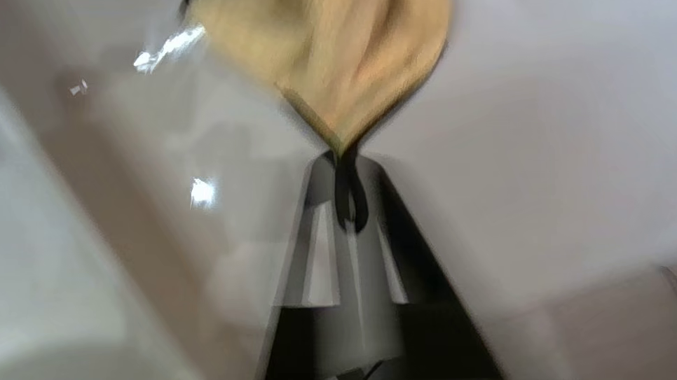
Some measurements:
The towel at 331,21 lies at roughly 19.7 cm from the camera.
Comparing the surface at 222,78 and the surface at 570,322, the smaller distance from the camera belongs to the surface at 222,78.
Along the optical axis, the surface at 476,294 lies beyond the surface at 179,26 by 6.1 cm.
